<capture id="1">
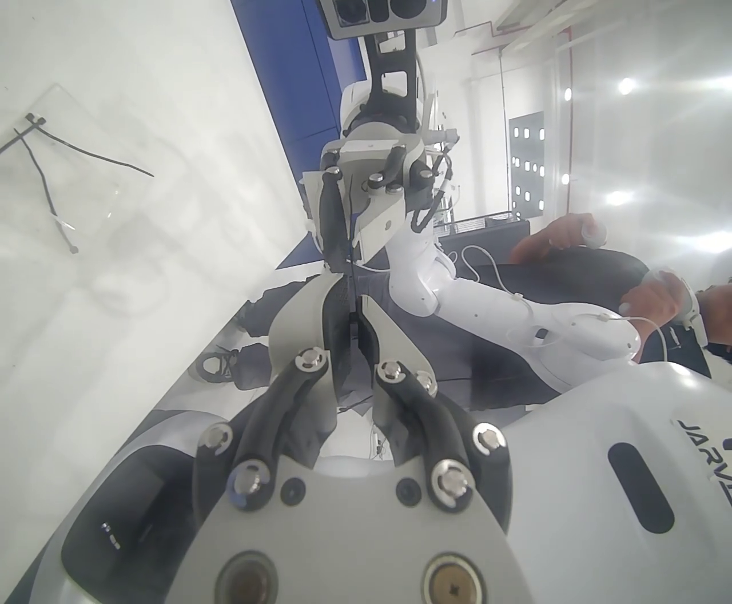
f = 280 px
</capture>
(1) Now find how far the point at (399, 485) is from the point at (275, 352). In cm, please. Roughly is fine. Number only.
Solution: 6
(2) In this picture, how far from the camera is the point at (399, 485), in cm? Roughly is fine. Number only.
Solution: 6
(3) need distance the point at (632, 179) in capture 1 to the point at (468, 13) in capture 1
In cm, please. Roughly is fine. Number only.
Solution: 389
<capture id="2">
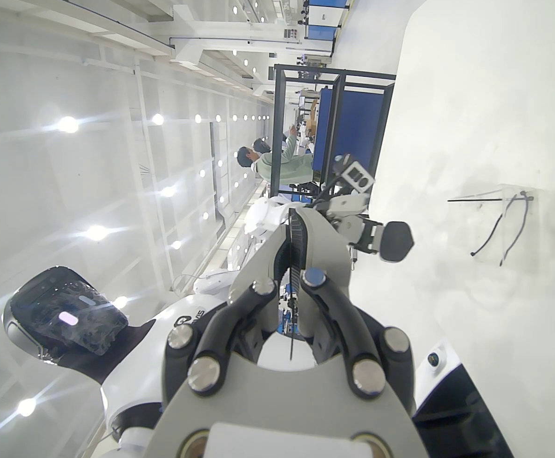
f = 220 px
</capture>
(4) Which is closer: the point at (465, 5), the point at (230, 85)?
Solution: point at (465, 5)
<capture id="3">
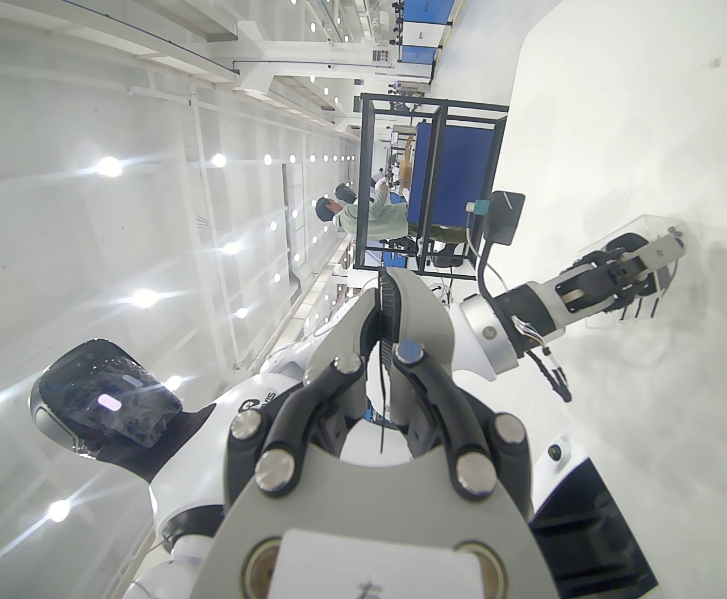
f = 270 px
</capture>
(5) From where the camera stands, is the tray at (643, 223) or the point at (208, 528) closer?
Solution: tray at (643, 223)
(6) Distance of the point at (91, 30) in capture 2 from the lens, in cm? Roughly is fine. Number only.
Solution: 268
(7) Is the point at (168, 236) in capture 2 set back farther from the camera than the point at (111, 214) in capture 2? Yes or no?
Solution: Yes.
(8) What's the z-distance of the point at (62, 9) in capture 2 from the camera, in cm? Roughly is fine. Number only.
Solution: 215
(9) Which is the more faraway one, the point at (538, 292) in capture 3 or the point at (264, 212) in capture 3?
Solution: point at (264, 212) in capture 3
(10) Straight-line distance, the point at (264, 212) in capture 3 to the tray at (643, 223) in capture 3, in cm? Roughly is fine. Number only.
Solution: 583
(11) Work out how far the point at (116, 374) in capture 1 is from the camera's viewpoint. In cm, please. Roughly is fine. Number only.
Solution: 23
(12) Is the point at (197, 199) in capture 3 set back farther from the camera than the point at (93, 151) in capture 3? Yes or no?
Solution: Yes.
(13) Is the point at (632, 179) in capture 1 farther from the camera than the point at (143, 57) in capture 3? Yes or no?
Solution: Yes.
